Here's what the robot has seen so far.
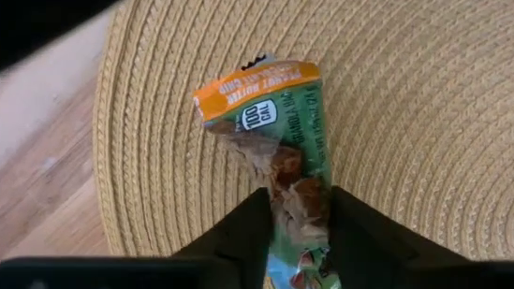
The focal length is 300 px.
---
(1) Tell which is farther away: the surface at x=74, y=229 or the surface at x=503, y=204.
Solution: the surface at x=74, y=229
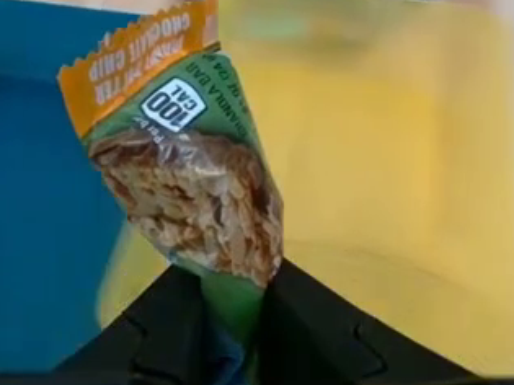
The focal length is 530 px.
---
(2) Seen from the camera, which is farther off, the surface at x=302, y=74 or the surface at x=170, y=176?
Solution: the surface at x=302, y=74
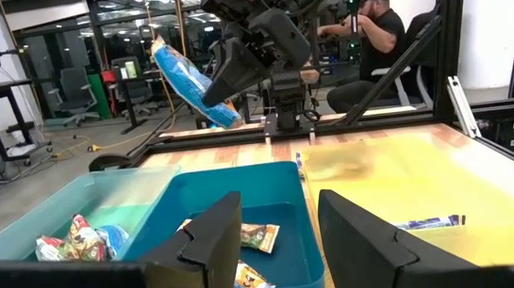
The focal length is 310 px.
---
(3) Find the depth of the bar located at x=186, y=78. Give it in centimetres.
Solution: roughly 33.9 cm
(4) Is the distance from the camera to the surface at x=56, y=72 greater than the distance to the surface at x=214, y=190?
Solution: yes
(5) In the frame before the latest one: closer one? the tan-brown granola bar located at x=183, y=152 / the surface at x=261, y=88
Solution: the tan-brown granola bar located at x=183, y=152
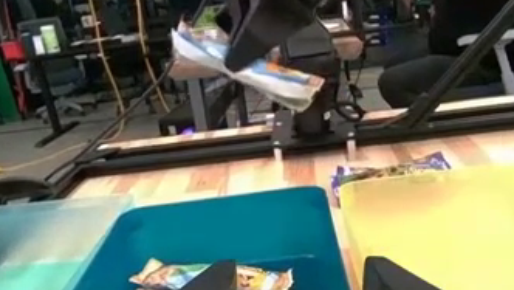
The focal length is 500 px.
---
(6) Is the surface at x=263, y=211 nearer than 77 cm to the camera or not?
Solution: yes
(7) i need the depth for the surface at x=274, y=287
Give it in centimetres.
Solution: roughly 38.2 cm
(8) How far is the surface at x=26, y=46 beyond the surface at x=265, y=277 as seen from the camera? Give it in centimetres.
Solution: roughly 362.7 cm
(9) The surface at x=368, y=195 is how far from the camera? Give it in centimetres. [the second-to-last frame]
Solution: roughly 46.3 cm
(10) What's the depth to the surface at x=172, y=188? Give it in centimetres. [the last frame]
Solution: roughly 69.7 cm
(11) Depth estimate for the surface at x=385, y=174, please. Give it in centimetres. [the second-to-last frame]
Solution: roughly 51.3 cm
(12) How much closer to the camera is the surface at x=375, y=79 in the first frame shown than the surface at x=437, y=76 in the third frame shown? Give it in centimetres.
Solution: 59.7 cm
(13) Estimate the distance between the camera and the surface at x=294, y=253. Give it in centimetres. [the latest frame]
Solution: roughly 46.7 cm
